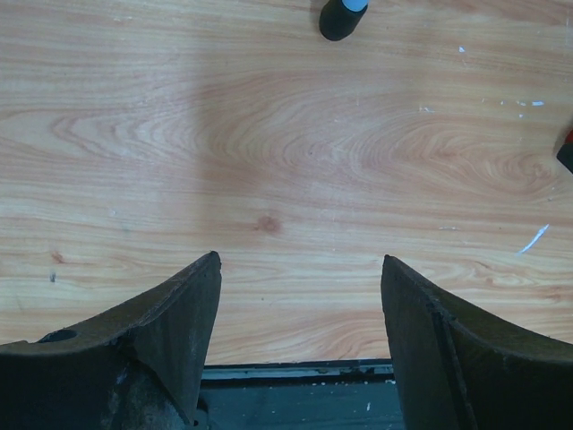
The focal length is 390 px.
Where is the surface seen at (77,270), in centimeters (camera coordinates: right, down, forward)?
(-13.1, 3.5, 24.7)

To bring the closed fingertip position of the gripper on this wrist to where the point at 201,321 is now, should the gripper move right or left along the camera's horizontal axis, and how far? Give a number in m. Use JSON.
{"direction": "left", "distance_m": 0.031}

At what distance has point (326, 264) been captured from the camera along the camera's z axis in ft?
0.897

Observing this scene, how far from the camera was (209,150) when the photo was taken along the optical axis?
0.763 feet

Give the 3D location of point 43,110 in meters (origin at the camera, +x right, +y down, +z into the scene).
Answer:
(-0.130, -0.056, 0.212)

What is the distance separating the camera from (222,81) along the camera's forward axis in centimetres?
22.0

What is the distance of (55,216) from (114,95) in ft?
0.266

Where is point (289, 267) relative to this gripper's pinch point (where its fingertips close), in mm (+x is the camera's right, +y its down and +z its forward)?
(-2, 18, 121)

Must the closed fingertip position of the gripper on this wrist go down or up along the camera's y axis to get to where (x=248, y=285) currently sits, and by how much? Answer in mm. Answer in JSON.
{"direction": "down", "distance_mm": 30}

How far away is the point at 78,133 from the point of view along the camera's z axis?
219 mm

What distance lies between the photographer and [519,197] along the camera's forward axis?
278 mm

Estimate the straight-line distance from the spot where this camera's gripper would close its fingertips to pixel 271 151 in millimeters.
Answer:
107

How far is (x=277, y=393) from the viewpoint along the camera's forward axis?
31.1 cm

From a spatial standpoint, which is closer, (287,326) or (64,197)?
(64,197)

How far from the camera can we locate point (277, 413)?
31.8 centimetres

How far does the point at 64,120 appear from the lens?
215 millimetres

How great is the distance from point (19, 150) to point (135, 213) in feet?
0.226

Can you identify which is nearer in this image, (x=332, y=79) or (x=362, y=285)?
(x=332, y=79)

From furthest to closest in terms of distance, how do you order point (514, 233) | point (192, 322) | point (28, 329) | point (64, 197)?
1. point (514, 233)
2. point (28, 329)
3. point (64, 197)
4. point (192, 322)

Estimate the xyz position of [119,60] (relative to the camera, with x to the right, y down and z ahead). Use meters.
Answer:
(-0.088, -0.082, 0.208)

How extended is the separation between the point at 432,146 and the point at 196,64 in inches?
6.14

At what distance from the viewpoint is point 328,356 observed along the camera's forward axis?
30.5cm

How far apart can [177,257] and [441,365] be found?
0.200 meters

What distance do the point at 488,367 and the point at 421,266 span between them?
9.19 inches

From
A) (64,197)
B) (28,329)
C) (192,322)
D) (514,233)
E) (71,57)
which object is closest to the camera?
(192,322)

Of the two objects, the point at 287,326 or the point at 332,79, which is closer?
the point at 332,79

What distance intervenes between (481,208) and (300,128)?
148 millimetres
